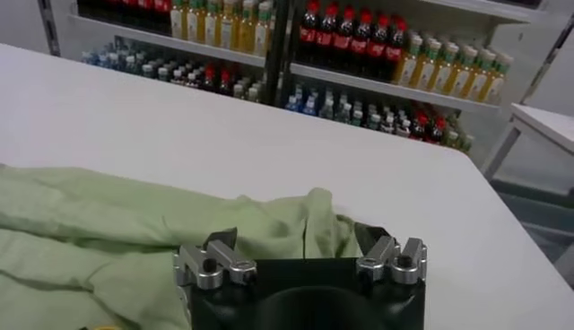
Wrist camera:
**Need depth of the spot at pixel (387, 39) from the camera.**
118.5 centimeters.

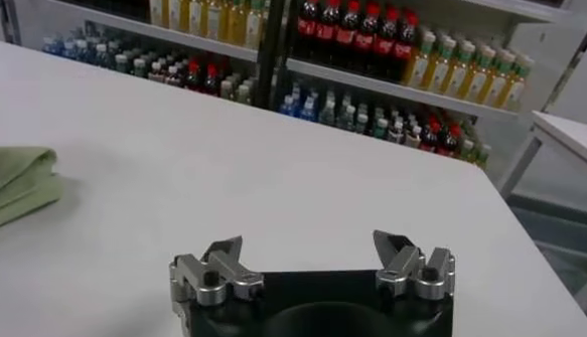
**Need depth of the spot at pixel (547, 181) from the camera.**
201.1 centimeters.

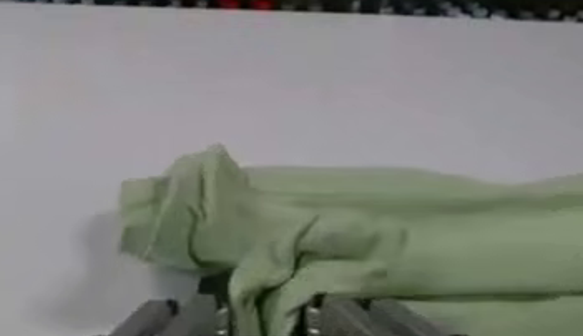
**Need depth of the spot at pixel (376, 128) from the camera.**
39.6 centimeters.

